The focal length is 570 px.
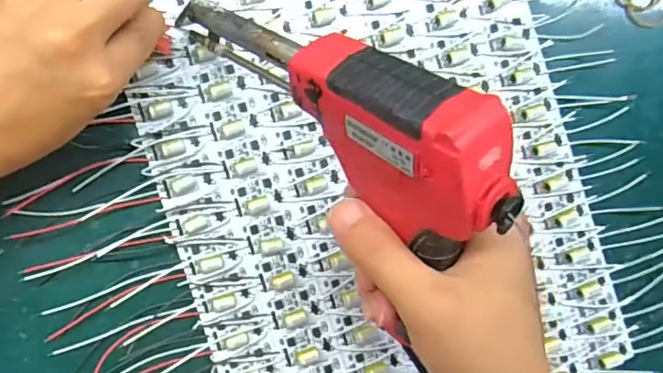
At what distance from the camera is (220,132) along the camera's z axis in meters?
0.315

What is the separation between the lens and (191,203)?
1.022ft

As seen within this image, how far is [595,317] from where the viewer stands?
0.382m

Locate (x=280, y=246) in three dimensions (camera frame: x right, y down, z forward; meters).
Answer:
(-0.030, 0.034, 0.319)

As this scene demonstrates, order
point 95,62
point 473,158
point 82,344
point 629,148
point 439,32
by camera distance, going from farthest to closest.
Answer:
point 629,148
point 439,32
point 82,344
point 95,62
point 473,158

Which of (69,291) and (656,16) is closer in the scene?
(69,291)

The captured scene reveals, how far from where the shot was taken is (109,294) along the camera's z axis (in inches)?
11.74

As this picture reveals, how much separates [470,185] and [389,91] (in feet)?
0.136

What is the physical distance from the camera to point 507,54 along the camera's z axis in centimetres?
36.5

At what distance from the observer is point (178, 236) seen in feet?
1.008

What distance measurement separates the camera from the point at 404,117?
0.648 ft

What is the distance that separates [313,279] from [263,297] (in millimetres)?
31

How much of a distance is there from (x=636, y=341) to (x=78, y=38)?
0.372m

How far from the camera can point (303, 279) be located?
331 millimetres

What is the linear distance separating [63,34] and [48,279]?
0.142 metres

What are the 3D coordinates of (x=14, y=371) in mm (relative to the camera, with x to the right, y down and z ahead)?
(-171, 100, 282)

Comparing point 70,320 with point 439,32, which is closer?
point 70,320

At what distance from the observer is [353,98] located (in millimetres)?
208

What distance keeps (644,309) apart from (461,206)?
0.820 feet

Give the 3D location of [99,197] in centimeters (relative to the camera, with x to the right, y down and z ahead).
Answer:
(-12.8, 0.6, 29.6)

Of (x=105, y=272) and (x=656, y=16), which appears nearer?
(x=105, y=272)

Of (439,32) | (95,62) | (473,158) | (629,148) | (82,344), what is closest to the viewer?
(473,158)

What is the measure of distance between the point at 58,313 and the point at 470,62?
277 millimetres
